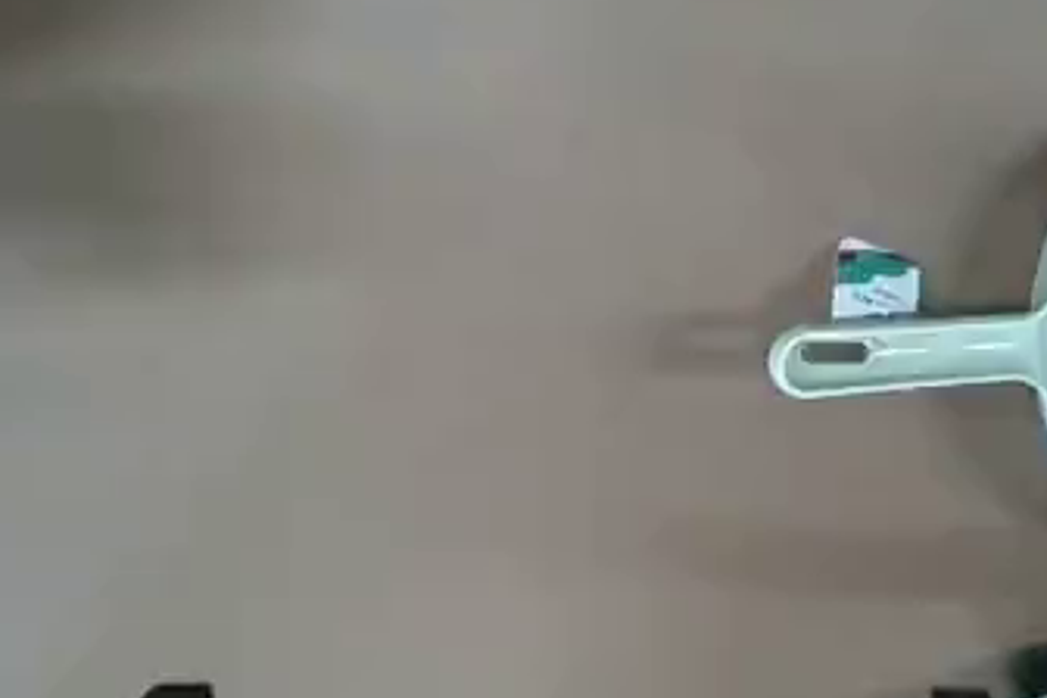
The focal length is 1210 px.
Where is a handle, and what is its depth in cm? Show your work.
Pixel: (849, 359)
Opposite edges: (770, 364), (1031, 345)
Size in pixels = sqrt((1031 - 770)^2 + (364 - 345)^2) = 262 px
Physical size ≈ 11.8 cm
Depth = focal length * physical size / size in pixels = 1210 * 11.8 / 262 = 54.5 cm
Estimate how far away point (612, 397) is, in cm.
62.2
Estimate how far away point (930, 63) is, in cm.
57.7
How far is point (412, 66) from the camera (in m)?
0.585
